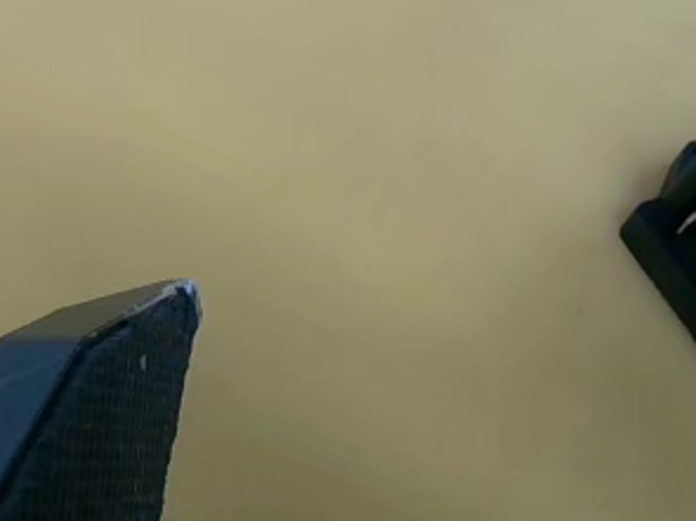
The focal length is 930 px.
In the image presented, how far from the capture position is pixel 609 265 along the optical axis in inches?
6.62

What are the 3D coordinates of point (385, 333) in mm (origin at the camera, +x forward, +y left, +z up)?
(151, -6, -12)

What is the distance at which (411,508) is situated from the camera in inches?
5.28

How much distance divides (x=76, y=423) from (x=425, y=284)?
93 mm

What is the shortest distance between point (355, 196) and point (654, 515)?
73mm

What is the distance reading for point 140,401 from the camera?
0.286ft

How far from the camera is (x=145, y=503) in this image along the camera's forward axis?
0.090 m

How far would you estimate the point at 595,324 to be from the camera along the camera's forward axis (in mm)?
161

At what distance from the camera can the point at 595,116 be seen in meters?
0.185

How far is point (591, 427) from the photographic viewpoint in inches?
5.91

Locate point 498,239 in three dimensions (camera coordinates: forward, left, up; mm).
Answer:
(167, -27, 4)

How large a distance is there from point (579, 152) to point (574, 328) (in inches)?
1.55

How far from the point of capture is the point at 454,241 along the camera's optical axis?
0.540 ft

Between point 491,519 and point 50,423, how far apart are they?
85 mm

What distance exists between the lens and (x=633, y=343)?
0.160 meters

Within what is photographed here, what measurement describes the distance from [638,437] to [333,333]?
53 millimetres

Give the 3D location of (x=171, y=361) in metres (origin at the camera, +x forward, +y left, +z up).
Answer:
(0.098, 0.018, -0.010)
